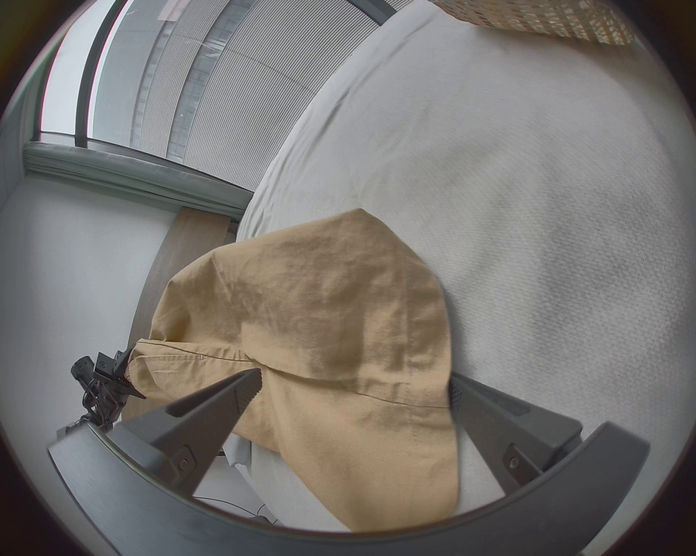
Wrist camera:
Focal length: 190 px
### Camera distance of pixel 401,219 in inches? A rough figure will do.
Approximately 5 in.

### Estimate depth: pixel 370,281. In inches, please. A rough figure will do.
I'd estimate 4 in.

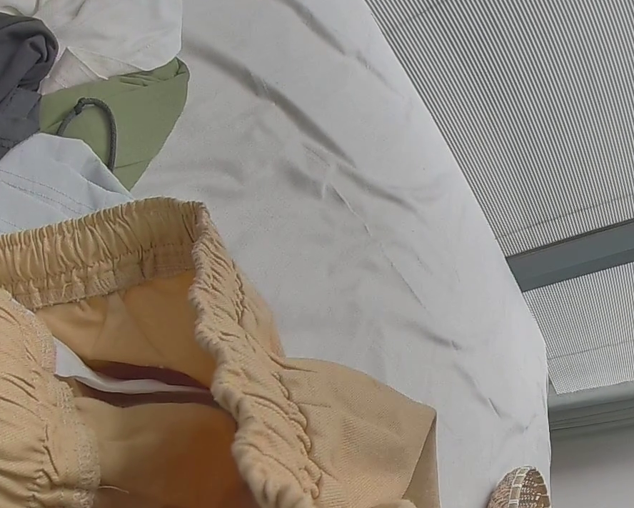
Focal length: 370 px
### Camera distance of pixel 136,405 in inches? A rough figure will do.
Approximately 6 in.

### Estimate depth: pixel 592,289. In inches, please. A rough figure will do.
I'd estimate 49 in.

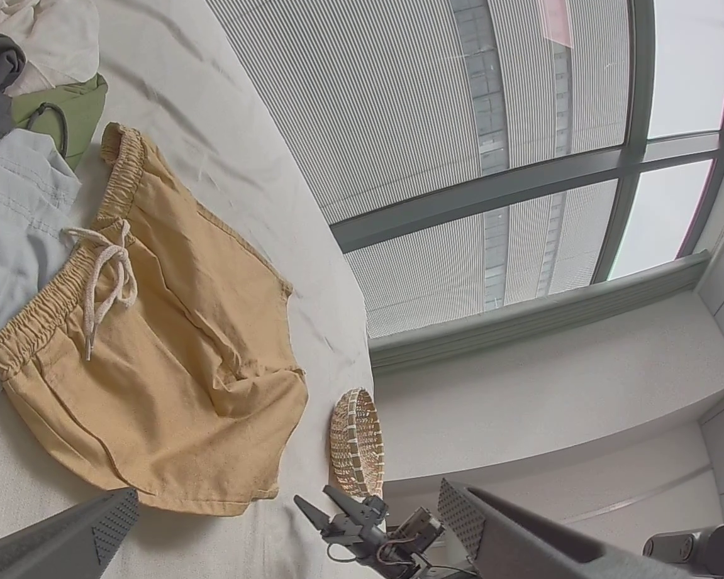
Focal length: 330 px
### Camera distance of pixel 563,298 in inches? A rough figure will do.
Approximately 81 in.

### Estimate depth: pixel 54,128. In inches, please. A rough figure will do.
I'd estimate 7 in.

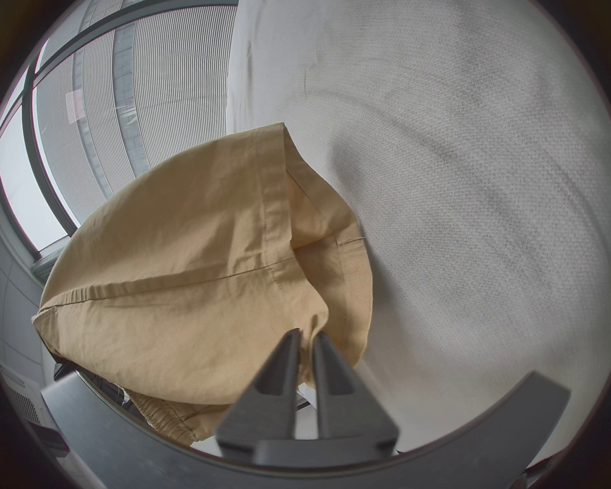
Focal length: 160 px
### Camera distance of pixel 395,334 in inches? A rough figure will do.
Approximately 5 in.

### Estimate depth: pixel 405,275. In inches, please. A rough figure will do.
I'd estimate 4 in.

